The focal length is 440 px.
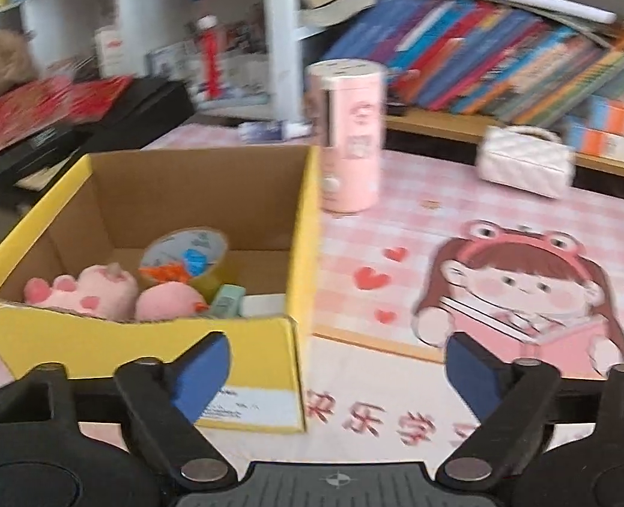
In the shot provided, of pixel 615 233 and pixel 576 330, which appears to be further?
pixel 615 233

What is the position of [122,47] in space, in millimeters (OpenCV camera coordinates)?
(-423, -445, 845)

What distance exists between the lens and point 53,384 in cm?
7.6

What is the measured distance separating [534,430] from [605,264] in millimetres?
461

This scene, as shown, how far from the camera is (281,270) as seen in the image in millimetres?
442

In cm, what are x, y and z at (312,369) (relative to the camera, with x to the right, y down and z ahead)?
(-0.1, 9.1, 34.4)

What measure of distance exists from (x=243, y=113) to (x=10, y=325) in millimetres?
649

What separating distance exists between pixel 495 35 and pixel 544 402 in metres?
0.653

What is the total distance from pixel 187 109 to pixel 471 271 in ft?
2.040

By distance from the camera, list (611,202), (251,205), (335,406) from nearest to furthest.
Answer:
1. (335,406)
2. (251,205)
3. (611,202)

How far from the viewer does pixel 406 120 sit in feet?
2.154

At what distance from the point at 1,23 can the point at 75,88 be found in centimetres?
60.5

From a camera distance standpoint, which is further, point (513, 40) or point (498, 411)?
point (513, 40)

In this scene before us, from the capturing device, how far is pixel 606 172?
0.552 m

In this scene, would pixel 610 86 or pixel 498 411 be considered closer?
pixel 498 411

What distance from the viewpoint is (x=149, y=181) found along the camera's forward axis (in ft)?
1.392

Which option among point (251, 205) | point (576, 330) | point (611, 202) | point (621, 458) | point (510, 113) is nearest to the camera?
point (621, 458)

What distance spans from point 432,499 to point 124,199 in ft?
1.471

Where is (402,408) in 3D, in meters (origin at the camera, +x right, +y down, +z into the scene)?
(0.065, 0.114, 0.312)

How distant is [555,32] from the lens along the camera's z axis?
52.5cm

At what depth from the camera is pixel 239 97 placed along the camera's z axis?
2.776 ft

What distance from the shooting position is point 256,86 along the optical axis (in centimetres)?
87.1

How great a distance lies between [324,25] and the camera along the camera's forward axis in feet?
2.064
